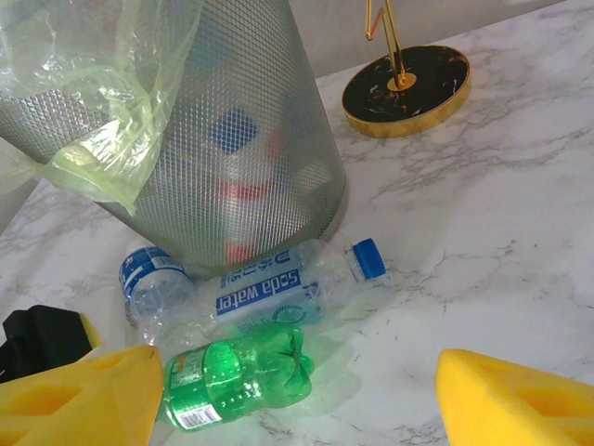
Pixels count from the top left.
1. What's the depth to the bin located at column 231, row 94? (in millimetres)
226 mm
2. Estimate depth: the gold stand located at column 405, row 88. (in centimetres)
43.6 cm
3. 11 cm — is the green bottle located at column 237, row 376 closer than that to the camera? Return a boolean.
false
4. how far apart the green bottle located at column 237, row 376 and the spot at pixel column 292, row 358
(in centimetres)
4.2 cm
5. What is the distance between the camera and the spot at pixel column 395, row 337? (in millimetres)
287 mm
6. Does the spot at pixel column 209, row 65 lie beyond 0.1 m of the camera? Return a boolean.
true
